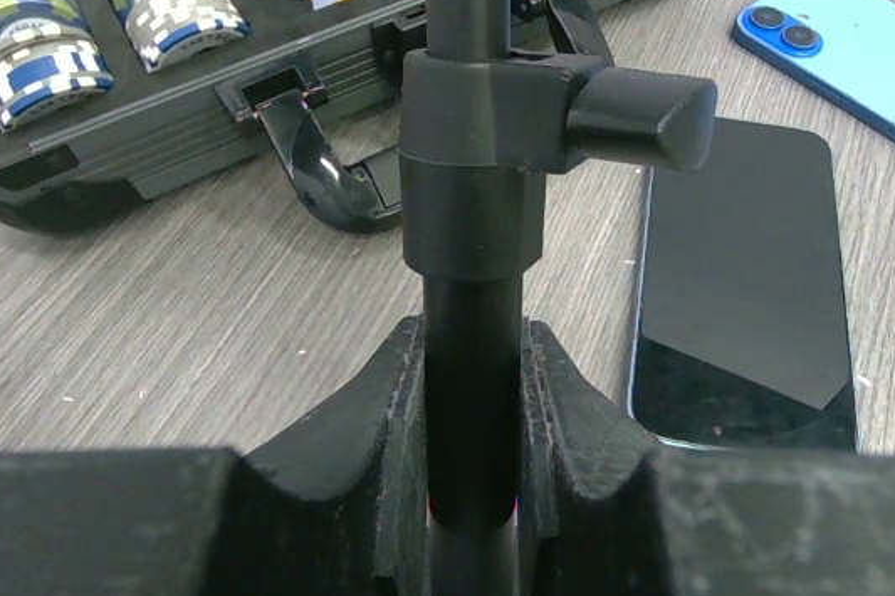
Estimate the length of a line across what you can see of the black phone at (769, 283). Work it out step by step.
True size: about 7.2 cm
Endpoints: (638, 282), (843, 285)
Size in pixels = sqrt((843 - 638)^2 + (285 - 282)^2) = 205 px
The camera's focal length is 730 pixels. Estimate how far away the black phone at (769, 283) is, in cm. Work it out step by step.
Depth = focal length * true size / size in pixels = 730 * 7.2 / 205 = 25.6 cm
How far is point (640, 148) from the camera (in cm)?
8.8
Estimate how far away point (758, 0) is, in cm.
34.4
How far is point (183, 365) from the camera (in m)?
0.25
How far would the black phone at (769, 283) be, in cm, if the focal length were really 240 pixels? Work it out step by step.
Depth = focal length * true size / size in pixels = 240 * 7.2 / 205 = 8.4 cm
